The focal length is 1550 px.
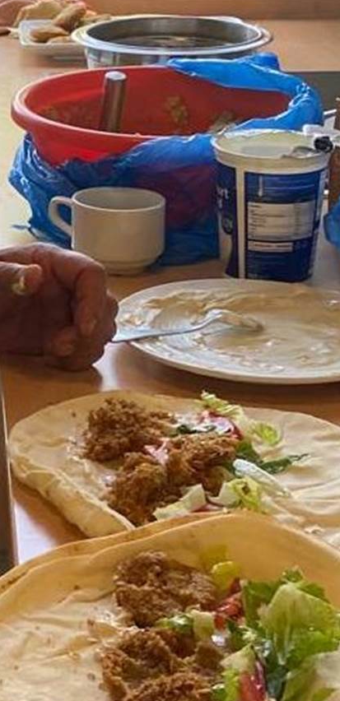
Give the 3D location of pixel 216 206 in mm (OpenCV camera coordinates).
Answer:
(50, -154, 1684)

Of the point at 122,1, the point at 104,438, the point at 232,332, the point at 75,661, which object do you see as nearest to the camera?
the point at 75,661

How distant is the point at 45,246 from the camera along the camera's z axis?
145cm

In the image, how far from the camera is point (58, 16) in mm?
2438

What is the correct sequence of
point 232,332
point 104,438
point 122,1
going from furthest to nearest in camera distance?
point 122,1 → point 232,332 → point 104,438

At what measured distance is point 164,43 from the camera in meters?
2.19

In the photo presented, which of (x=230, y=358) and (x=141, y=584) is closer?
(x=141, y=584)

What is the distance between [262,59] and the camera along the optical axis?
6.76 feet

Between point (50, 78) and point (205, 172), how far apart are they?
32 cm

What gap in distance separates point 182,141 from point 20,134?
413 millimetres

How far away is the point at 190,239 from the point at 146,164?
9cm

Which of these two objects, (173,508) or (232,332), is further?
(232,332)

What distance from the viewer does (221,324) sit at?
1.50 meters

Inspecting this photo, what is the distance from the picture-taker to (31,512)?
3.80 feet

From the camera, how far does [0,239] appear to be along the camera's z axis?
1.73m

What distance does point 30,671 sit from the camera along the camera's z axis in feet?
3.19

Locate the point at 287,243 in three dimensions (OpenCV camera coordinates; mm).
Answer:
(120, -108, 1588)

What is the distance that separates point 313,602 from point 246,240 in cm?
66

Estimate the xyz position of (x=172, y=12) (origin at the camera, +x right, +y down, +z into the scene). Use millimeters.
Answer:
(5, -552, 2600)

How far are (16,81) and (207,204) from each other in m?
0.64

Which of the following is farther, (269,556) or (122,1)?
(122,1)

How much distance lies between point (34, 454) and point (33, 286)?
22cm

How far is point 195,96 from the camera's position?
1.96 meters
